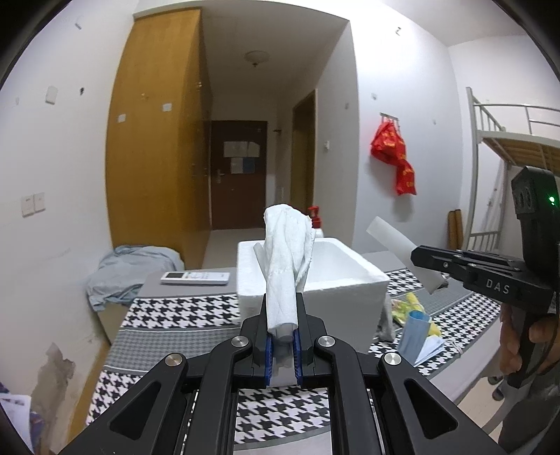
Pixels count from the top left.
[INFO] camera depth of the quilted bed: not in view
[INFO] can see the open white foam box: true
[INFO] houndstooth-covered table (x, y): (x=182, y=311)
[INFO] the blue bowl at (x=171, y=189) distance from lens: not visible
